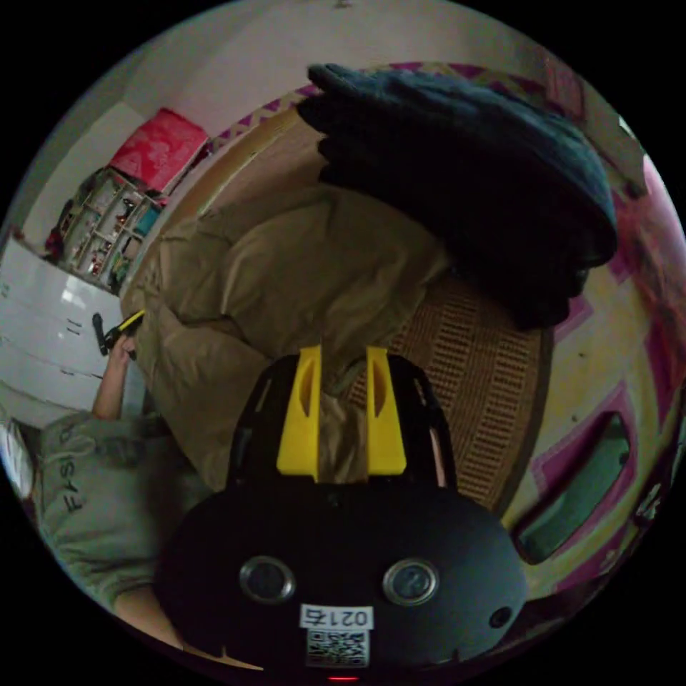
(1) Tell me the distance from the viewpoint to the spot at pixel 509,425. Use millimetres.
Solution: Measured from the camera, the spot at pixel 509,425 is 187 millimetres away.
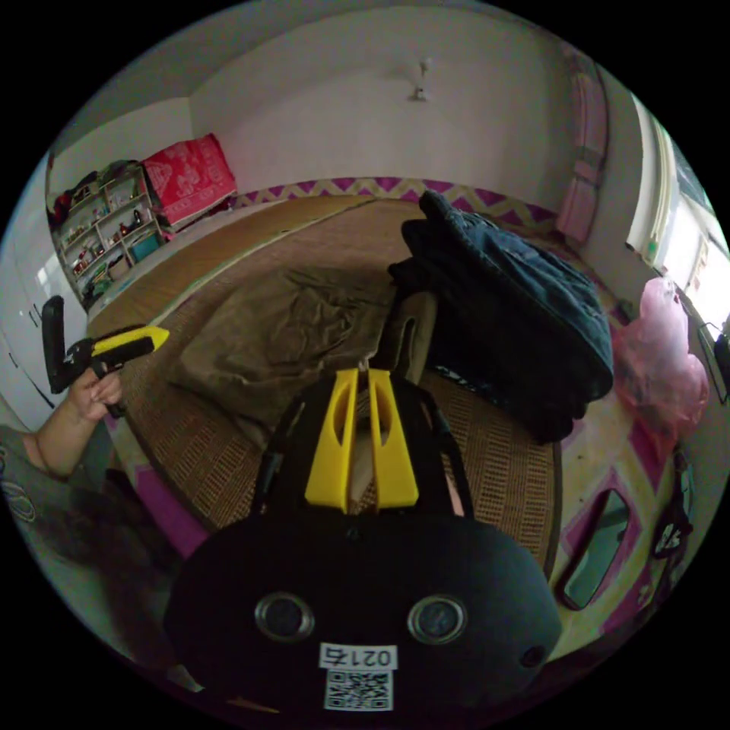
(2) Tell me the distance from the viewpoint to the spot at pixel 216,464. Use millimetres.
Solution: Measured from the camera, the spot at pixel 216,464 is 310 millimetres away.
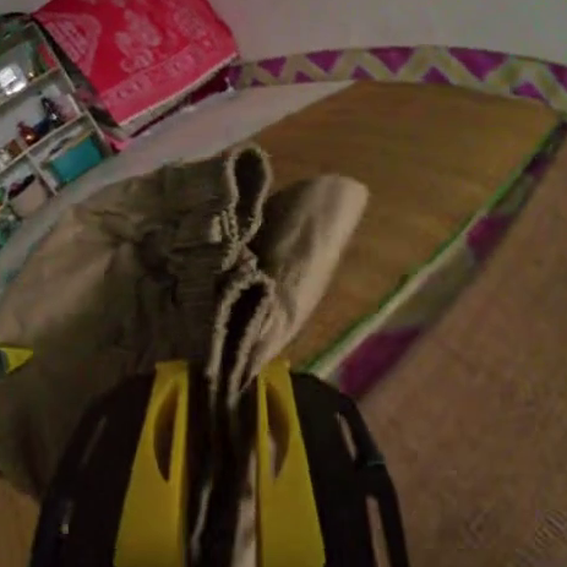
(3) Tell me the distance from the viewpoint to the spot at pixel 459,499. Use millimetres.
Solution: Measured from the camera, the spot at pixel 459,499 is 287 millimetres away.
